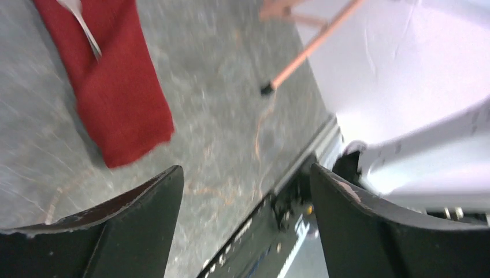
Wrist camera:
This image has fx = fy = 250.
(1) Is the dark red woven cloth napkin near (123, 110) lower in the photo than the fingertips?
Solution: No.
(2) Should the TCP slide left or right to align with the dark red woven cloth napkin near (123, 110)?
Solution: Left, judging by the image.
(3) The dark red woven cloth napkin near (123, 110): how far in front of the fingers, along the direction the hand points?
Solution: About 0.096 m, forward only.
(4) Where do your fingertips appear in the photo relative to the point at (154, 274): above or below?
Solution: The fingertips appear above the point at (154, 274) in the photo.
